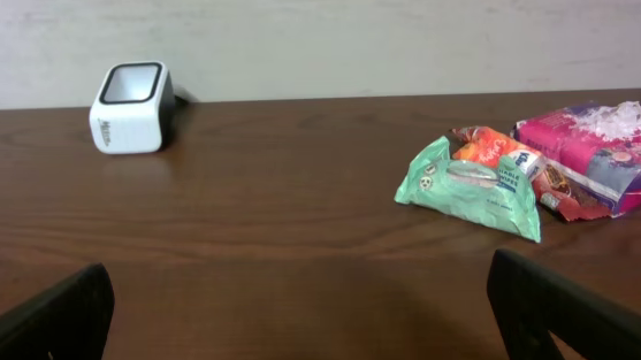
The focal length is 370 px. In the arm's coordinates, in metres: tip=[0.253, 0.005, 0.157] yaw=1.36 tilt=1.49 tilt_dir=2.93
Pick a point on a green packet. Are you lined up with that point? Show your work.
Green packet: at (480, 194)
Going straight down, the gripper lands: below the picture
Offset right in the picture: about 0.163 m
Offset up in the picture: about 0.208 m
Picture right, in the arm's axes = (cos(yaw), sin(yaw)) = (cos(1.36), sin(1.36)) = (0.209, 0.978)
Picture up, in the arm's axes = (-sin(yaw), cos(yaw)) = (-0.978, 0.209)
Move = offset right * picture right + offset up * picture up = 0.163 * (0.209, 0.978) + 0.208 * (-0.978, 0.209) = (-0.169, 0.203) m
New position = tip + move = (0.253, 0.005) + (-0.169, 0.203) = (0.084, 0.208) m
Length of the move = sqrt((-0.169)^2 + 0.203^2) = 0.264 m
Lined up (within 0.02 m)? 0.264 >= 0.02, so no
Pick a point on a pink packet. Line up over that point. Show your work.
Pink packet: at (600, 140)
Going straight down, the gripper lands: below the picture
Offset right in the picture: about 0.292 m
Offset up in the picture: about 0.252 m
Picture right, in the arm's axes = (cos(yaw), sin(yaw)) = (cos(1.36), sin(1.36)) = (0.209, 0.978)
Picture up, in the arm's axes = (-sin(yaw), cos(yaw)) = (-0.978, 0.209)
Move = offset right * picture right + offset up * picture up = 0.292 * (0.209, 0.978) + 0.252 * (-0.978, 0.209) = (-0.185, 0.338) m
New position = tip + move = (0.253, 0.005) + (-0.185, 0.338) = (0.068, 0.343) m
Length of the move = sqrt((-0.185)^2 + 0.338^2) = 0.385 m
Lined up before the move (within 0.02 m)? 0.385 >= 0.02, so no
